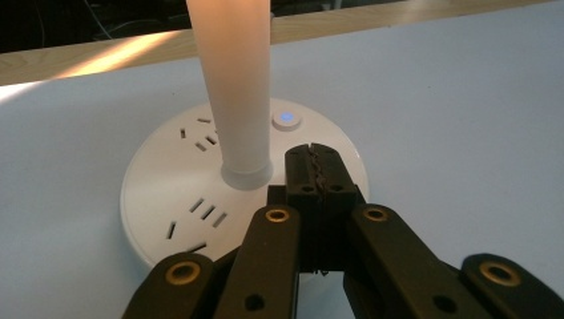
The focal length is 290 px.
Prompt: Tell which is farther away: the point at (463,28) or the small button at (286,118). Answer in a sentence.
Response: That's the point at (463,28).

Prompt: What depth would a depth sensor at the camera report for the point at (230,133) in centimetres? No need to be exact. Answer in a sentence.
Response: It's about 11 centimeters away.

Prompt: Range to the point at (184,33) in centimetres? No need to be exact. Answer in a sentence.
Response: It's about 31 centimeters away.

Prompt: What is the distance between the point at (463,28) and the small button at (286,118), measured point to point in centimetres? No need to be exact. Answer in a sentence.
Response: They're about 26 centimeters apart.

